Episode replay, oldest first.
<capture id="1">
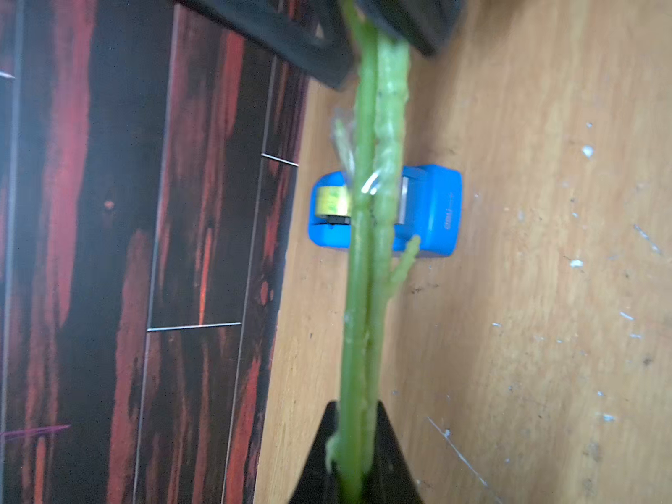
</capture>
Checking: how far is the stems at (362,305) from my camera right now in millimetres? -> Approx. 69 millimeters.
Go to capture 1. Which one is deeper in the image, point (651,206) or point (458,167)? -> Point (458,167).
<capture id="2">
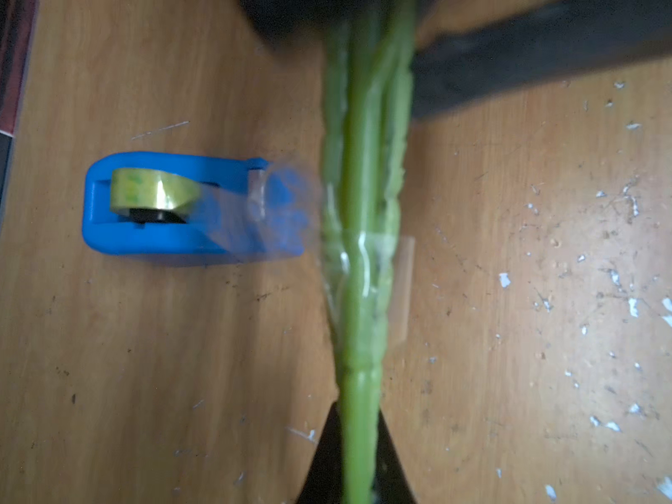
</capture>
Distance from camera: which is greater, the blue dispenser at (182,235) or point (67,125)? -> Point (67,125).
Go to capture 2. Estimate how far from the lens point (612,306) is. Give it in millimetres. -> Approx. 139 millimeters.
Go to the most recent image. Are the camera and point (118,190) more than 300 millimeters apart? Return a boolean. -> False
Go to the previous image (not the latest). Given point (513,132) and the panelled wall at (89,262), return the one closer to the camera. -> Point (513,132).
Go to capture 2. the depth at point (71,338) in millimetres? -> Approx. 215 millimeters.
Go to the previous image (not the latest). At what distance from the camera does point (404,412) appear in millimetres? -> Approx. 193 millimeters.
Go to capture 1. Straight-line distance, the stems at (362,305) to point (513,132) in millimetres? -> Approx. 139 millimeters.
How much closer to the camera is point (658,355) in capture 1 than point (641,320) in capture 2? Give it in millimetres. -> 39 millimeters.
